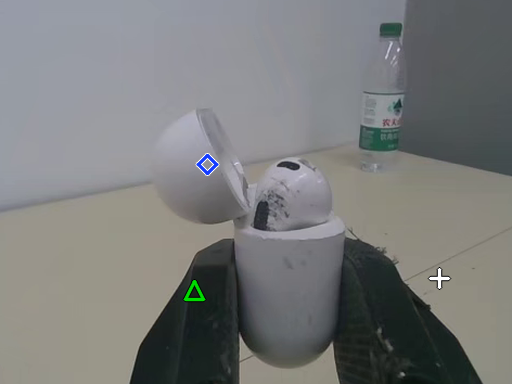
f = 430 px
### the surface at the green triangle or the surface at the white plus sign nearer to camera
the surface at the green triangle

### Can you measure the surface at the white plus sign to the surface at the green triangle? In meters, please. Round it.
about 0.38 metres

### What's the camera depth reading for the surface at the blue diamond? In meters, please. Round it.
about 0.07 metres

